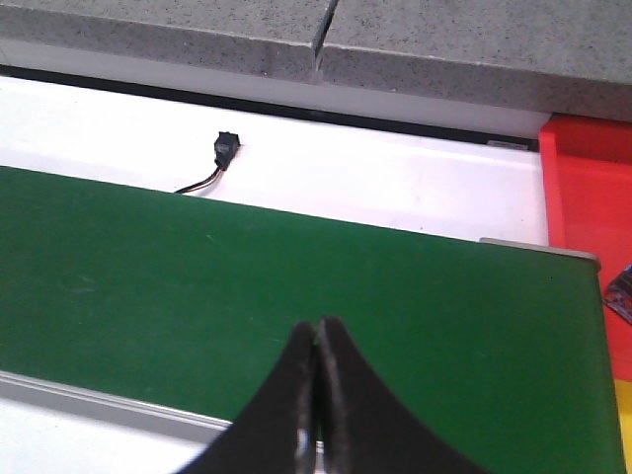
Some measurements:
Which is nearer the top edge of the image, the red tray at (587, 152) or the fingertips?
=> The red tray at (587, 152)
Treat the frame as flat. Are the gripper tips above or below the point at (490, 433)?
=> Above
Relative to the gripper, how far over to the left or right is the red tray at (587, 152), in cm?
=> Right: 25.5 centimetres
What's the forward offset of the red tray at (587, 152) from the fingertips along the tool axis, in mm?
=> Around 366 millimetres
